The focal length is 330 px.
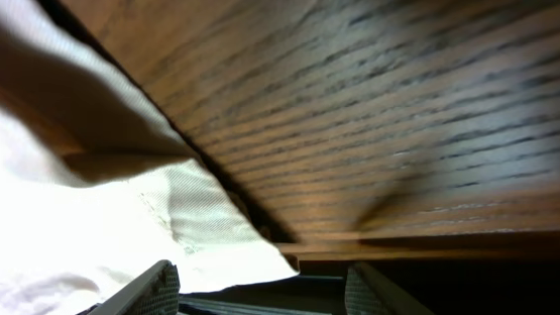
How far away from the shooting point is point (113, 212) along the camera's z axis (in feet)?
0.325

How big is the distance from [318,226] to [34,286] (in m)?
0.161

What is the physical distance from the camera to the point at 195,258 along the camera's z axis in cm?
11.3

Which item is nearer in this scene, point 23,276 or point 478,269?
point 478,269

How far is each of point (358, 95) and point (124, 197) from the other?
0.236 ft

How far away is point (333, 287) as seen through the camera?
10.2 centimetres

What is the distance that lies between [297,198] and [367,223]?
0.021 m

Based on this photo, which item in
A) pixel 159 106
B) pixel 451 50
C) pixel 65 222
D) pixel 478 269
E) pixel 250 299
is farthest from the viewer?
pixel 250 299

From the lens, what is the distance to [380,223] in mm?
89

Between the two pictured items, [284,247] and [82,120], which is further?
[284,247]

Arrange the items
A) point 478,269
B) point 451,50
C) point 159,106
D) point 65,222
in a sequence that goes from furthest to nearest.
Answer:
point 65,222, point 478,269, point 159,106, point 451,50

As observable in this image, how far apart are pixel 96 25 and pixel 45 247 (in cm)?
12.8

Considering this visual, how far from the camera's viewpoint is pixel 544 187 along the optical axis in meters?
0.062

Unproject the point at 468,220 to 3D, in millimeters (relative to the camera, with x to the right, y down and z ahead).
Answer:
(44, 15, 79)

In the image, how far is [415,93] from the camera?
0.048 meters

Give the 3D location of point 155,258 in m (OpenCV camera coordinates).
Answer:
(-0.047, 0.038, 0.120)

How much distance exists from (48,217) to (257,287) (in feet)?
0.284

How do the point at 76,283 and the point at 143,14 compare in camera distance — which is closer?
the point at 143,14

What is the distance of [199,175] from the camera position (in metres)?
0.077

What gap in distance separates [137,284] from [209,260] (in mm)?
40

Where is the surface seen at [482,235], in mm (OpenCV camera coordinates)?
(50, 20, 84)

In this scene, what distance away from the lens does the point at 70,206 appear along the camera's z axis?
0.104m

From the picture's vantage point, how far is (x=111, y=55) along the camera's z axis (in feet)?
0.171
